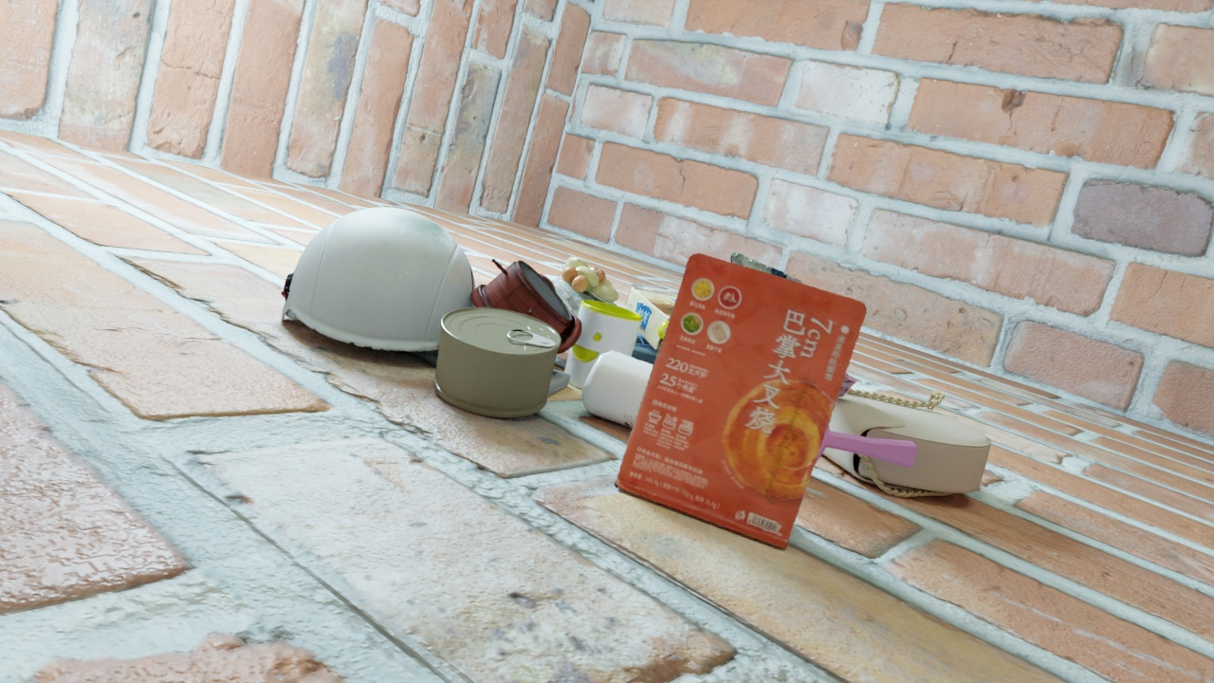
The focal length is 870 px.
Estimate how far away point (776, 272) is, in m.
1.011
